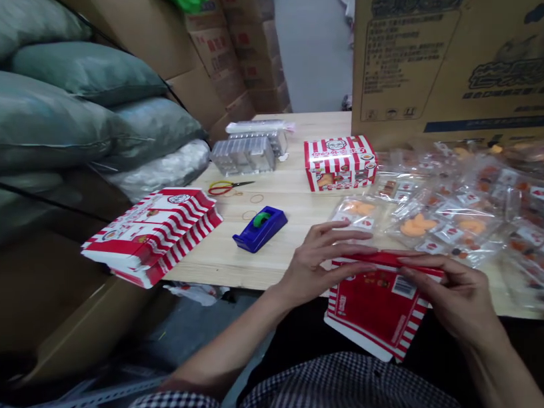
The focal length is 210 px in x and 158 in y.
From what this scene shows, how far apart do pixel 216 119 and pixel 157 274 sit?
131.4 cm

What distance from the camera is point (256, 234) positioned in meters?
0.540

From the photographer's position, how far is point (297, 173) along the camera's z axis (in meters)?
0.780

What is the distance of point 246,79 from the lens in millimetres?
1773

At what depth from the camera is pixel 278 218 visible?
567 mm

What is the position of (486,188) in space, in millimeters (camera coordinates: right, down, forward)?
(531, -54, 428)

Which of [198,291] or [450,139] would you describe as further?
[198,291]

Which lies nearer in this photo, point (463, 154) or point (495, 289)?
point (495, 289)

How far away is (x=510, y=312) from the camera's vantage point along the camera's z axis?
0.969ft

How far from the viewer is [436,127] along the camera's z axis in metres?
0.582

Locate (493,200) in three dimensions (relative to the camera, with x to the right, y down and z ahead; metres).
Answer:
(0.547, -0.012, 0.421)

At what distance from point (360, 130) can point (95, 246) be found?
80.1 cm

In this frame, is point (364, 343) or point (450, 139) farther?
point (450, 139)

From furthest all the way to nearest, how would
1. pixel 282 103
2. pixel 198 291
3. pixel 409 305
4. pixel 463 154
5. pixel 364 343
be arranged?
pixel 282 103 → pixel 198 291 → pixel 463 154 → pixel 364 343 → pixel 409 305

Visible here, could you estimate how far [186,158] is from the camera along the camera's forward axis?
1.074 m

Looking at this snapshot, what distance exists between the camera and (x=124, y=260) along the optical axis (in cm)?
49.6

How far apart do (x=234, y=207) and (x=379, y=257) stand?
540 millimetres

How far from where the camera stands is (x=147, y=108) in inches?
36.82

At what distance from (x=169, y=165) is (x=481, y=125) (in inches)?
46.64

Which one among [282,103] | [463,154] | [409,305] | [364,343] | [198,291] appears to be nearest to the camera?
[409,305]

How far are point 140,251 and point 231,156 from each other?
1.557 ft

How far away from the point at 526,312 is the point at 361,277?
357 mm

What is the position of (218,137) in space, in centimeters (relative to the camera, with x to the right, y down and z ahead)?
(-32.7, -56.6, 146.5)
